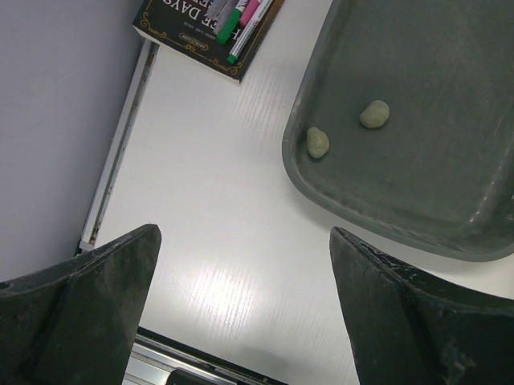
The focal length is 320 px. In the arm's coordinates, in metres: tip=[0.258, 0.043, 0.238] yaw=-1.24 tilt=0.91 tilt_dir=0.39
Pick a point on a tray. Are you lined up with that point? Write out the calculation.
Tray: at (426, 180)
Going straight down, the gripper lands at: (275, 218)
Error right in the image ≈ 0.173 m
Error up in the image ≈ 0.043 m
Image right, in the arm's axes = (cos(yaw), sin(yaw)) = (cos(-1.24), sin(-1.24)) = (0.325, -0.946)
Image up, in the arm's axes = (-sin(yaw), cos(yaw)) = (0.946, 0.325)
Move = error right * image right + error up * image up = 0.173 * (0.325, -0.946) + 0.043 * (0.946, 0.325) = (0.097, -0.150) m
New position = tip + move = (0.258, 0.043) + (0.097, -0.150) = (0.355, -0.107) m
Length of the move = sqrt(0.097^2 + (-0.150)^2) = 0.179 m
Lined up (within 0.02 m)? 0.179 >= 0.02, so no
